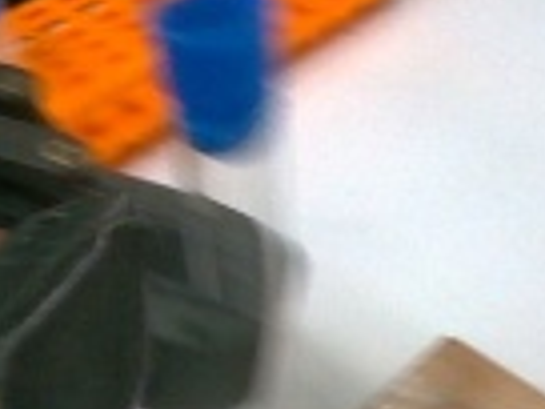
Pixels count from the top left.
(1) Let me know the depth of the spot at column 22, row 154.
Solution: About 17.0 cm from the camera.
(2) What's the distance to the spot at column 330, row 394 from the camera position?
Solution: 30.1 cm, roughly.
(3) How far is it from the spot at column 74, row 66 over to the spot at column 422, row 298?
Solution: ~21.6 cm
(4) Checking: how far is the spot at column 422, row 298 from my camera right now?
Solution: The depth is 32.4 cm.
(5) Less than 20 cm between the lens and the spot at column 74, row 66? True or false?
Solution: false
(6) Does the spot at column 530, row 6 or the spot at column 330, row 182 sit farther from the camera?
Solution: That's the spot at column 530, row 6.
